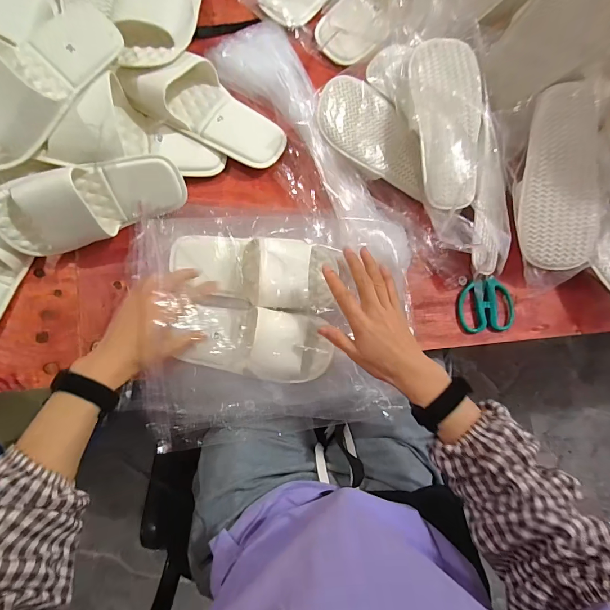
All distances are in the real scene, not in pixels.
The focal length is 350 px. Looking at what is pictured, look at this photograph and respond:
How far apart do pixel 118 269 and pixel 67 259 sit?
74 mm

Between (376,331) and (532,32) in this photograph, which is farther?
(532,32)

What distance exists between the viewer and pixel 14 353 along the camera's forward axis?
466 mm

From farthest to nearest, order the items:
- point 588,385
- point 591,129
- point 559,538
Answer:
point 588,385, point 591,129, point 559,538

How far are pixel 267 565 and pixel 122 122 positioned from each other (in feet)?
1.810

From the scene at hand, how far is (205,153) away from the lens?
51.2 centimetres

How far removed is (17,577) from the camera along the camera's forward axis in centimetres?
23.8

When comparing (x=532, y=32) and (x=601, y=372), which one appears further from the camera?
(x=601, y=372)

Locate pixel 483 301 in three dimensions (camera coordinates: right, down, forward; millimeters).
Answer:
(270, -4, 545)

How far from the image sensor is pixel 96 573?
0.884 meters

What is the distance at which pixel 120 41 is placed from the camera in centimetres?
43.8

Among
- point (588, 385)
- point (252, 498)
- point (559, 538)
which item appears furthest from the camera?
point (588, 385)

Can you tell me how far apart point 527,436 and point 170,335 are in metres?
0.411

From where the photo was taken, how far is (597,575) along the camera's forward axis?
0.882ft

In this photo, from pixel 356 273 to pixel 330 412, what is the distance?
20.2 cm

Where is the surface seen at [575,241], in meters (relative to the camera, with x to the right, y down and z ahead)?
(0.382, -0.088, 0.514)

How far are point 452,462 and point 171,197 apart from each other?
1.557ft

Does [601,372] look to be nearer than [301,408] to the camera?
No

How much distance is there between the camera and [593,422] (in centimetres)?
108.8

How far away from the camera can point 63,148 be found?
43.8cm

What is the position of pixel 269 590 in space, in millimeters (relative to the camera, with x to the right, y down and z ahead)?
(-27, 215, 256)

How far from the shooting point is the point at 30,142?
41.5 centimetres

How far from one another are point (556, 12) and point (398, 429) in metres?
0.578
